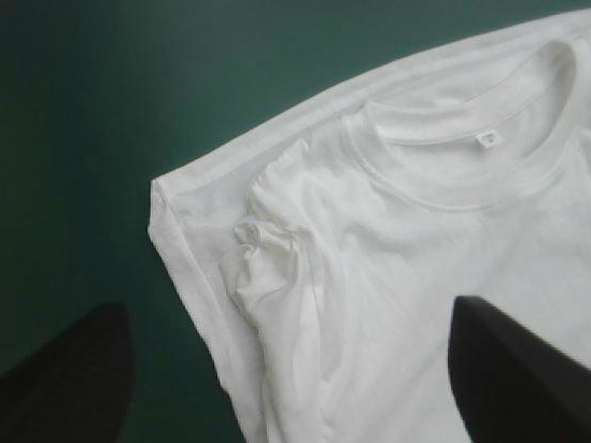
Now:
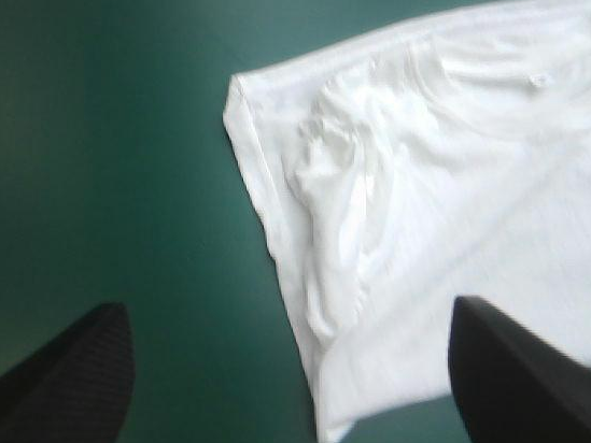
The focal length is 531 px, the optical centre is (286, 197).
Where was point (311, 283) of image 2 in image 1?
[271, 422]
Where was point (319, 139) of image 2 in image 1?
[256, 249]
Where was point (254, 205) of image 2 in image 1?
[198, 330]
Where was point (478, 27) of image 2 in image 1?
[415, 84]
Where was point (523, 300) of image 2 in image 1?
hidden
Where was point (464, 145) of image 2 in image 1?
[416, 225]
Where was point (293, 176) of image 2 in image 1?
[235, 293]
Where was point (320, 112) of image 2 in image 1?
[254, 214]
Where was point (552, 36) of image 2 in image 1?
[495, 83]
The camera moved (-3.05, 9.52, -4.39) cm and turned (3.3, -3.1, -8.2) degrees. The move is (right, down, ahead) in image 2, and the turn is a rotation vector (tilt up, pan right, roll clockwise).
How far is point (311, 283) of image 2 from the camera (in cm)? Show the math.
Same point in image 1: (271, 422)
Lens distortion: small
Without the rotation = (271, 422) rotated by (-3.3, 3.1, 8.2) degrees = (265, 456)
Parallax in y = 456 - 283 = 173 px
Pixels from centre = 456 - 197 = 259 px
Depth = (focal length * move down - pixels from centre * move ahead) / parallax = (531 * 9.52 - 259 * (-4.39)) / 173 = (5055.12 - (-1137.01)) / 173 = 6192.13 / 173 = 35.8 cm
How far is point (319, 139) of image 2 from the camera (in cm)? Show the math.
Same point in image 1: (256, 249)
Lens distortion: small
Without the rotation = (256, 249) rotated by (-3.3, 3.1, 8.2) degrees = (275, 277)
Parallax in y = 277 - 139 = 138 px
Pixels from centre = 277 - 197 = 80 px
Depth = (focal length * move down - pixels from centre * move ahead) / parallax = (531 * 9.52 - 80 * (-4.39)) / 138 = (5055.12 - (-351.2)) / 138 = 5406.32 / 138 = 39.2 cm
